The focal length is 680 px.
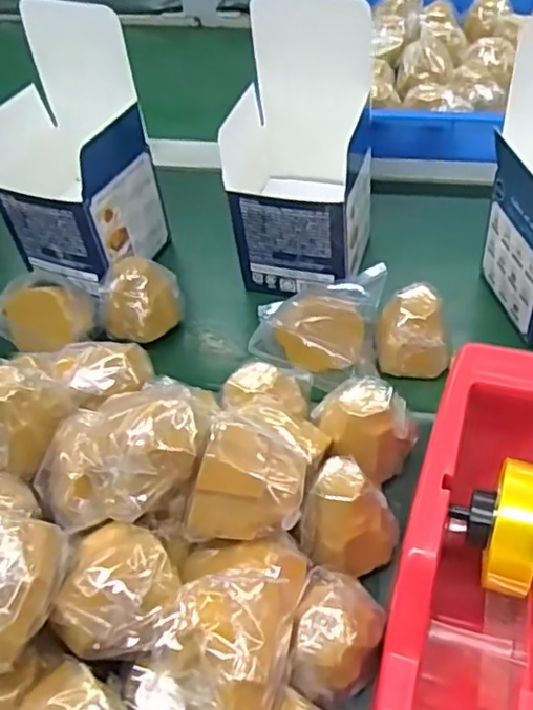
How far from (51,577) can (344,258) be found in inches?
10.82

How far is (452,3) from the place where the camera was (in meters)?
0.678

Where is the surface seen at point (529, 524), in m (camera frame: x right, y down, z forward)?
(0.107, 0.069, 0.273)

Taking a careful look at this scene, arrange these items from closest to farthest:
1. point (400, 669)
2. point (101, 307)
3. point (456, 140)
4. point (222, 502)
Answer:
1. point (400, 669)
2. point (222, 502)
3. point (101, 307)
4. point (456, 140)

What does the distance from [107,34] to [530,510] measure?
1.197 feet

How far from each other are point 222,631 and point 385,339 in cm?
23.0

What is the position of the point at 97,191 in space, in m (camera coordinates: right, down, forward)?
(-0.110, -0.107, 0.452)

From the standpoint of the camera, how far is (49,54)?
0.455 meters

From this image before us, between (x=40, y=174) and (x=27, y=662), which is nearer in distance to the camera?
(x=27, y=662)

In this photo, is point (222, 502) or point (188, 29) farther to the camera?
point (188, 29)

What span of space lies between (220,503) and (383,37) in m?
0.495

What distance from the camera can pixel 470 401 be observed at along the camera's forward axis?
0.330m

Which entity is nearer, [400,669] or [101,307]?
[400,669]

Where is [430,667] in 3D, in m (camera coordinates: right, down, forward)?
(0.074, 0.141, 0.308)

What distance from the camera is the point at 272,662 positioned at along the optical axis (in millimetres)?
264

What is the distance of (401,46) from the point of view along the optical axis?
2.054 feet

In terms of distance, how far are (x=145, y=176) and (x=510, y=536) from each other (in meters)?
0.351

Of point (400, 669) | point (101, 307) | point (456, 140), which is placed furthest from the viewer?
point (456, 140)

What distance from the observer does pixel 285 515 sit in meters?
0.310

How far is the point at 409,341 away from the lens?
421 mm

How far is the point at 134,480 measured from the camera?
0.288 m

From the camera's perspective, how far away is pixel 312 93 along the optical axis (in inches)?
17.36
